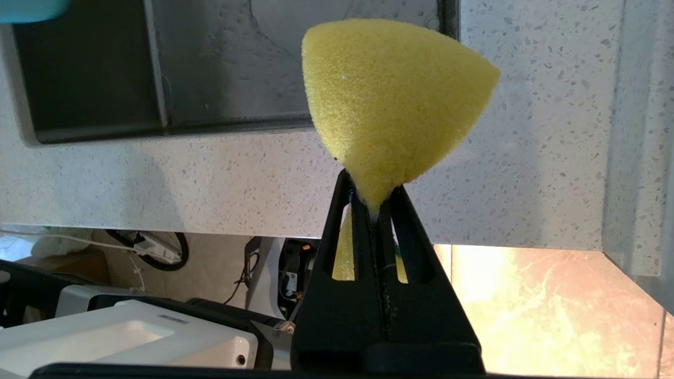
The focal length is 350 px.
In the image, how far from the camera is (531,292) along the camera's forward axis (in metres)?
1.162

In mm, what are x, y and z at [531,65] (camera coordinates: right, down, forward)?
(148, -94, 264)

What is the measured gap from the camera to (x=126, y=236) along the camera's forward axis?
155.1 cm

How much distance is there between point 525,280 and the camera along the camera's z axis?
45.91 inches

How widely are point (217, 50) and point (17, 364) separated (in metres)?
0.486

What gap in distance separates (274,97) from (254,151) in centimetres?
24.5

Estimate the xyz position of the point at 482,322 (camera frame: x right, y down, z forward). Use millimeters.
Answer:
(509, 468, 1212)

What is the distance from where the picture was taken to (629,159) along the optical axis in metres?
0.233

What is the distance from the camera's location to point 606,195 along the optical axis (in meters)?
0.261

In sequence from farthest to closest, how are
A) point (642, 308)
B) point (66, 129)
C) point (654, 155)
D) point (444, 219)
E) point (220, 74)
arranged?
point (642, 308), point (220, 74), point (66, 129), point (444, 219), point (654, 155)

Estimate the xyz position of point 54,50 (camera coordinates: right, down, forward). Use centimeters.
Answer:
(-38.3, -18.9, 46.7)

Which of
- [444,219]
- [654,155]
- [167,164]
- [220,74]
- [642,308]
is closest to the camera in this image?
[654,155]

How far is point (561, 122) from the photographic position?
264 millimetres

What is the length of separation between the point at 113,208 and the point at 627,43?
0.510 metres

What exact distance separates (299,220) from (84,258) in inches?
68.24

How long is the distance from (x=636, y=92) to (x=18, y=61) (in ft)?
2.083

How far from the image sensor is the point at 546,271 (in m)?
1.147

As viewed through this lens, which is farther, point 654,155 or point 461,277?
point 461,277

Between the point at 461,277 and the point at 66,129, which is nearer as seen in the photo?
the point at 66,129

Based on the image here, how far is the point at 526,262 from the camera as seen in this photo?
1.164 meters

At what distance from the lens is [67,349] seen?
0.309 meters

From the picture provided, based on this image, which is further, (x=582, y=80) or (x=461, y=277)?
(x=461, y=277)

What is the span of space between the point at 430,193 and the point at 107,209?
37.3 centimetres
